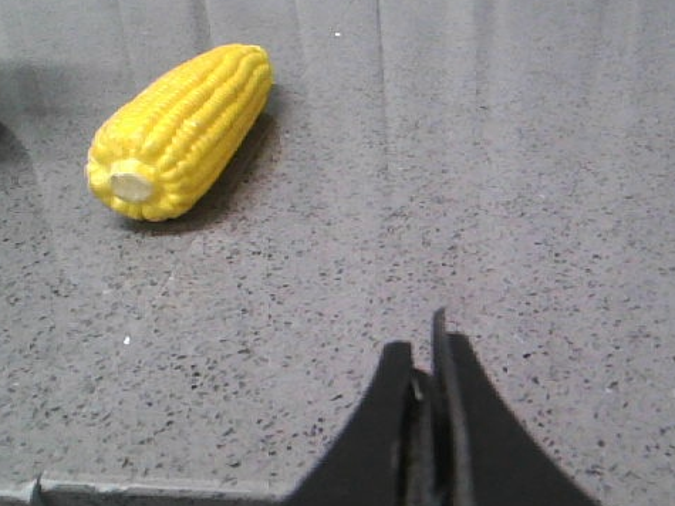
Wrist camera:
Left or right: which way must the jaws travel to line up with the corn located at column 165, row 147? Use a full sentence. Relative to the gripper, the corn located at column 165, row 147 is on the left.
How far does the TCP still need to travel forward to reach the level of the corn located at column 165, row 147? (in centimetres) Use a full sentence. The approach depth from the fingertips to the corn located at column 165, row 147 is about 17.8 centimetres.
